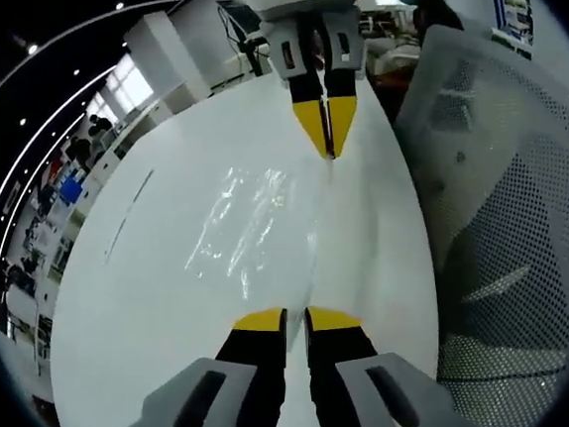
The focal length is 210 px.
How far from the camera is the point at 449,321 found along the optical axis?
120mm

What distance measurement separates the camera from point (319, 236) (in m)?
0.21

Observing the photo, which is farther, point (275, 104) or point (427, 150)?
point (275, 104)

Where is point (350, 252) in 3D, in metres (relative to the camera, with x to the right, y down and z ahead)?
(0.061, 0.036, 0.187)

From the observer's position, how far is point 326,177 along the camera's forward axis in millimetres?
252

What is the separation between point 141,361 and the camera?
185mm

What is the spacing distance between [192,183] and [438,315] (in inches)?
16.11

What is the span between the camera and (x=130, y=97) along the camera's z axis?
339.2 centimetres

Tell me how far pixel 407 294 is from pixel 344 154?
0.19 meters

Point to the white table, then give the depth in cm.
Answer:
(148, 271), 27.7 cm

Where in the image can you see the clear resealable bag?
(252,226)

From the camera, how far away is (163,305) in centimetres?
22.8

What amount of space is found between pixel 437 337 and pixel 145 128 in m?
3.44

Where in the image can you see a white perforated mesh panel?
(504, 202)

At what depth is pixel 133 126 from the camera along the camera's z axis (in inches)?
82.95

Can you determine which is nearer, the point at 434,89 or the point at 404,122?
the point at 434,89

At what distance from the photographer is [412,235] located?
0.559 ft

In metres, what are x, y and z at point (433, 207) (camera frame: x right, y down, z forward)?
(0.154, -0.006, 0.178)

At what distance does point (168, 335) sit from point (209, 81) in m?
4.83

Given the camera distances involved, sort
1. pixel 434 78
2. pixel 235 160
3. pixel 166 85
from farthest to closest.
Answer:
pixel 166 85 > pixel 235 160 > pixel 434 78
